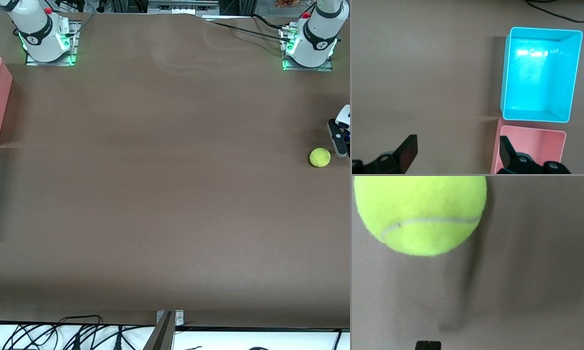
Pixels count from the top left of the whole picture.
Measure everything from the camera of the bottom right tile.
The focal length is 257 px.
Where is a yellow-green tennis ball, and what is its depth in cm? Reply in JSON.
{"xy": [420, 187], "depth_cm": 11.9}
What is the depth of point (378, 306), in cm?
17.3
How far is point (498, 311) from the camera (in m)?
0.171
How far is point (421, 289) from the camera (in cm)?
16.8
